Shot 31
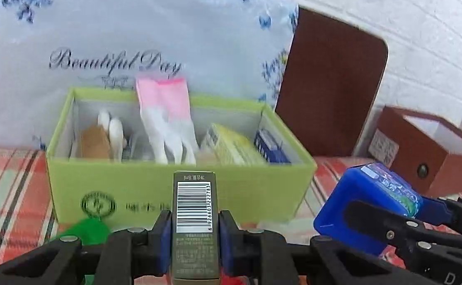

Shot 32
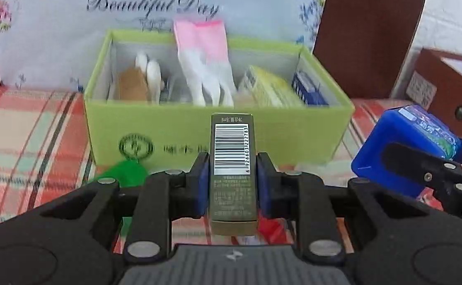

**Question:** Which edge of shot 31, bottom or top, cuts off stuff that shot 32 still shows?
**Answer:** bottom

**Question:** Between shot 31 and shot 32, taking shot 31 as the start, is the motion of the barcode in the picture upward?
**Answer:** yes

